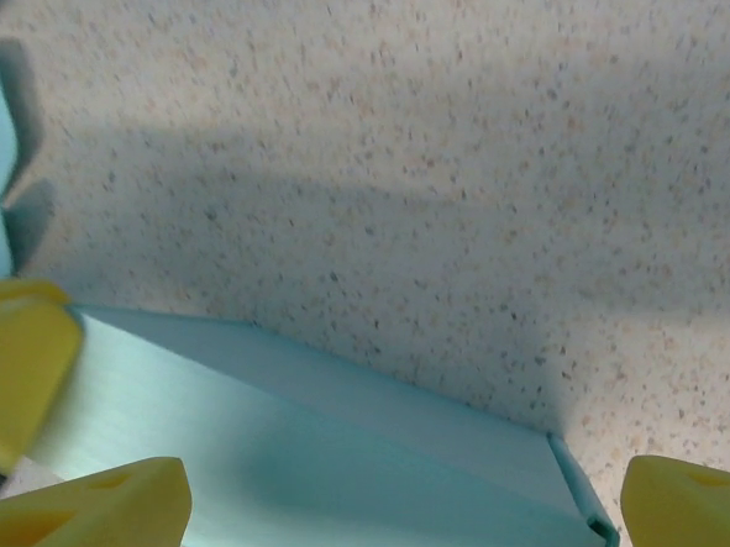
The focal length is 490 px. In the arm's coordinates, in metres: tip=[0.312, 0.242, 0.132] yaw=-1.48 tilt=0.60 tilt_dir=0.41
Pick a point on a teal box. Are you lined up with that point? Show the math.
Teal box: at (344, 478)
Spot straight below the gripper: (417, 464)
Gap right in the picture ≈ -0.017 m
Gap up in the picture ≈ -0.004 m
Picture right, in the arm's axes = (cos(yaw), sin(yaw)) = (cos(-1.48), sin(-1.48)) = (0.091, -0.996)
Picture up, in the arm's axes = (-sin(yaw), cos(yaw)) = (0.996, 0.091)
Move = gap right × picture right + gap up × picture up = -0.017 × (0.091, -0.996) + (-0.004) × (0.996, 0.091) = (-0.006, 0.017) m
New position = tip + move = (0.312, 0.242) + (-0.006, 0.017) = (0.306, 0.259) m
Distance to move = √((-0.006)² + 0.017²) = 0.018 m
Lined up (within 0.02 m)? 0.018 < 0.02, so yes
